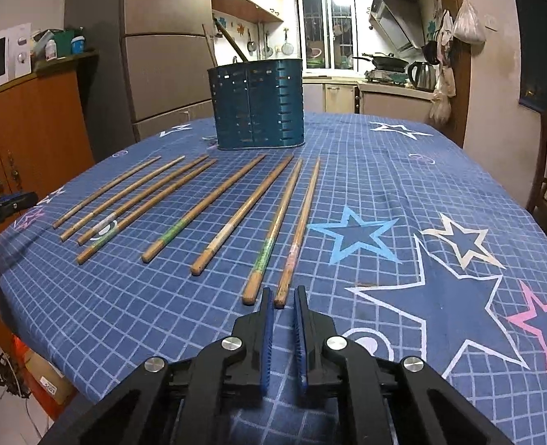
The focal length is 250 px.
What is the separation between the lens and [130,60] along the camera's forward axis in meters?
0.66

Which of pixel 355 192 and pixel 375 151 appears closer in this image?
pixel 355 192

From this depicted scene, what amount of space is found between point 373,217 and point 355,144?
8.85 inches

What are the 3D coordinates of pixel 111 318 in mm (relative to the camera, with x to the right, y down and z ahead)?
(-101, 59, 125)

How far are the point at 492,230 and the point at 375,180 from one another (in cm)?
13.7

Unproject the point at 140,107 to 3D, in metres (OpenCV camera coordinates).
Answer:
(-0.499, -0.431, 0.781)

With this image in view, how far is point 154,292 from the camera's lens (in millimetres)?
145

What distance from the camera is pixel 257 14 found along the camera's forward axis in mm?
2170

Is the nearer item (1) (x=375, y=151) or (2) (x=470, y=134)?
(1) (x=375, y=151)

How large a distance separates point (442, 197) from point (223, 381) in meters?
0.26

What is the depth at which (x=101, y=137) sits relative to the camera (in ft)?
2.97

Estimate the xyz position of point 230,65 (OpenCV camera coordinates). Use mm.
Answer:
(-66, -236, 324)

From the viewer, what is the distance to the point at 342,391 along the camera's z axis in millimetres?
61

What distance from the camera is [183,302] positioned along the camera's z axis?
137mm

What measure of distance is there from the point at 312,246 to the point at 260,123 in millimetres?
260

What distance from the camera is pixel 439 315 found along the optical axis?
0.11m

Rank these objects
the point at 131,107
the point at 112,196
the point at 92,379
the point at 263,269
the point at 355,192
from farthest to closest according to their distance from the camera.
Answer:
the point at 131,107
the point at 112,196
the point at 355,192
the point at 263,269
the point at 92,379

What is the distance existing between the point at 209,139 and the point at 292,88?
0.21m

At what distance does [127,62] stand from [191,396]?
100.4 centimetres

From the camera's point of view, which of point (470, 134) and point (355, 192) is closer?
point (355, 192)

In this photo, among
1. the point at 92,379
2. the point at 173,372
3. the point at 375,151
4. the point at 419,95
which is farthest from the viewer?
the point at 419,95

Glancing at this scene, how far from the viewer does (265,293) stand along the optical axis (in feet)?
0.39

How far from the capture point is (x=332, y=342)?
76 mm
